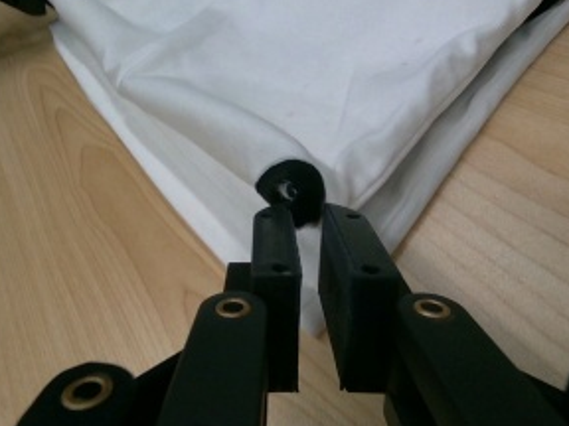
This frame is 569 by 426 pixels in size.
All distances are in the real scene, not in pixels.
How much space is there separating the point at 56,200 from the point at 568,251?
0.21 metres

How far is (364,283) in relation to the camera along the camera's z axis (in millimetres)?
73

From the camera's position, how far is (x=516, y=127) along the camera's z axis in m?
0.15

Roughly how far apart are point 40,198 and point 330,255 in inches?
7.37

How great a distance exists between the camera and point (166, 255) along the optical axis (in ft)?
0.54

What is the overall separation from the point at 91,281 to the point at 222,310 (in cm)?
12.3

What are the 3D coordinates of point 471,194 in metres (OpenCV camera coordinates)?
(0.059, -0.006, 0.138)

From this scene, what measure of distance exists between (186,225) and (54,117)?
0.16 metres

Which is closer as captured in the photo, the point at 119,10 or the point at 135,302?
the point at 135,302

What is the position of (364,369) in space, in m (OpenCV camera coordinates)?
(0.014, 0.028, 0.078)

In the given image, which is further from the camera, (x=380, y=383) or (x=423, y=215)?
(x=423, y=215)

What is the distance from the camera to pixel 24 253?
19.6cm

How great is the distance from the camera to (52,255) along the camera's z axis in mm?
188

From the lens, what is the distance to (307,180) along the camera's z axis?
116 mm

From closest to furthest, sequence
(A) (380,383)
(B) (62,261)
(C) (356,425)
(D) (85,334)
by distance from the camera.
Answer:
1. (A) (380,383)
2. (C) (356,425)
3. (D) (85,334)
4. (B) (62,261)

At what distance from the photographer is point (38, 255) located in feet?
0.63

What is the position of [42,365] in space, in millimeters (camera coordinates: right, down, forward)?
(-90, 57, 154)

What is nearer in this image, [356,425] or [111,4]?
[356,425]

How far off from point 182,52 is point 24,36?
234 mm

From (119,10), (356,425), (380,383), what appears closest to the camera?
(380,383)

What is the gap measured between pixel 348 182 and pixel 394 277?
0.07 m

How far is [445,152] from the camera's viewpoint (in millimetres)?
139

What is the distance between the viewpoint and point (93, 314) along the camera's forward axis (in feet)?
0.53
